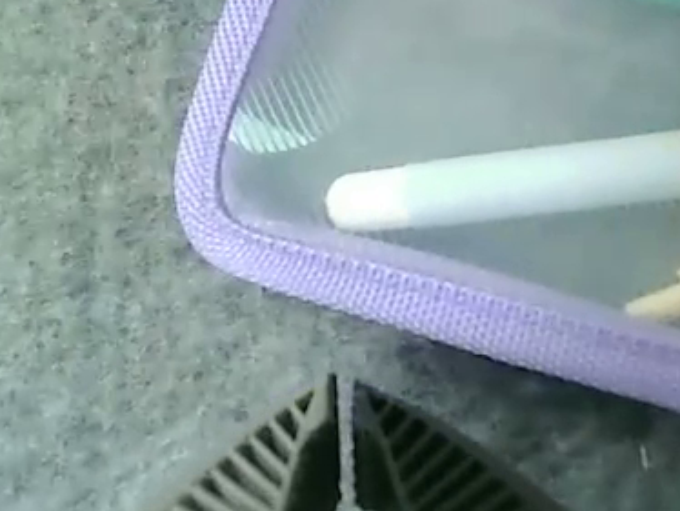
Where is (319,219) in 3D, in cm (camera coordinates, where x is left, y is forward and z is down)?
(0.4, 15.8, -0.7)

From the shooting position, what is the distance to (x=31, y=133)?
0.19m

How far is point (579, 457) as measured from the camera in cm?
14.9

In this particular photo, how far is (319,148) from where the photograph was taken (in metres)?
0.16

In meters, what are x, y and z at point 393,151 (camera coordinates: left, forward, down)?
(-0.010, 0.160, -0.020)

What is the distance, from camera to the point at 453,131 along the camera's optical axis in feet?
0.52

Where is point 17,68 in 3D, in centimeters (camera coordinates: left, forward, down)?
(7.2, 19.1, -4.2)

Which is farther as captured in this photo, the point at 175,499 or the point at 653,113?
the point at 653,113

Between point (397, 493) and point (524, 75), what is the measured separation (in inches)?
3.47

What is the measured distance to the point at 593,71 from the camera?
155mm

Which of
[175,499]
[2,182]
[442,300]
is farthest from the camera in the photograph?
[2,182]

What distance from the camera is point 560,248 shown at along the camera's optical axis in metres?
0.15

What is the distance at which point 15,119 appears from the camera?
0.19m

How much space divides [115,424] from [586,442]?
0.10 meters

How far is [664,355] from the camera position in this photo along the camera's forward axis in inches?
5.12

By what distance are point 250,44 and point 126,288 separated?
5.8cm

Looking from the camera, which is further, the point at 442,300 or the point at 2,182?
the point at 2,182

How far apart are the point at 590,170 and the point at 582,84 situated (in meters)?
0.02

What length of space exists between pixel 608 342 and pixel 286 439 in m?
0.06

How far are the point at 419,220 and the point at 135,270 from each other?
0.210 ft

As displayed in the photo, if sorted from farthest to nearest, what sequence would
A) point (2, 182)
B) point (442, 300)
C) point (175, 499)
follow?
point (2, 182)
point (442, 300)
point (175, 499)

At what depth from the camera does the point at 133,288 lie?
178 millimetres

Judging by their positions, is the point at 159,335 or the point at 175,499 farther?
the point at 159,335
